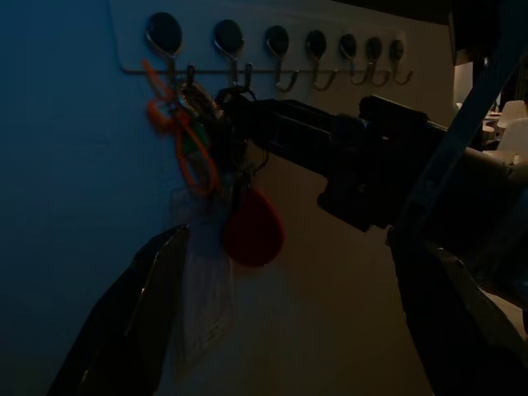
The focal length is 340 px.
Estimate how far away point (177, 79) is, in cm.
16.2
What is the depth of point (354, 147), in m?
0.133
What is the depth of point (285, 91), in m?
0.211
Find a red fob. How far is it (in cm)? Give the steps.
Location: (252, 227)
Edges: (236, 262), (272, 205)
Span in the image = √((272 - 236)² + (262 - 205)²) = 67 px
Actual span ≈ 4.0 cm
Distance from the camera = focal length · actual span / span in the image = 340 · 4.0 / 67 = 20.3 cm
